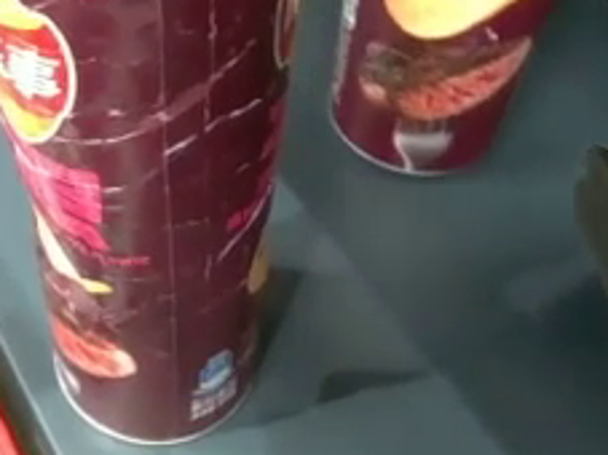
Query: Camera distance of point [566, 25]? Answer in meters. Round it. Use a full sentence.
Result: In this image, the depth of point [566, 25] is roughly 0.41 meters.
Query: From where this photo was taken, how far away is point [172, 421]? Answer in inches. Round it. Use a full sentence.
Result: Point [172, 421] is at a depth of 10 inches.
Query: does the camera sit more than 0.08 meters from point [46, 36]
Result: yes
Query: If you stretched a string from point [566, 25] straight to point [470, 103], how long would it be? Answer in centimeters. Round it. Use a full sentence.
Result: The direct distance between point [566, 25] and point [470, 103] works out to 13 centimeters.
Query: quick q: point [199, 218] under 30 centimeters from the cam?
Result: yes
